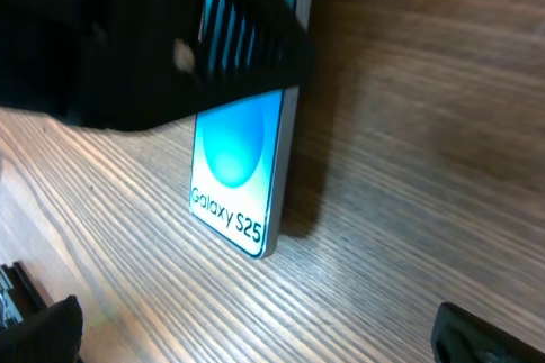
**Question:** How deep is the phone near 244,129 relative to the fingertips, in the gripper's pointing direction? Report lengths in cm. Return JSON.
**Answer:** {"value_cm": 8.0}

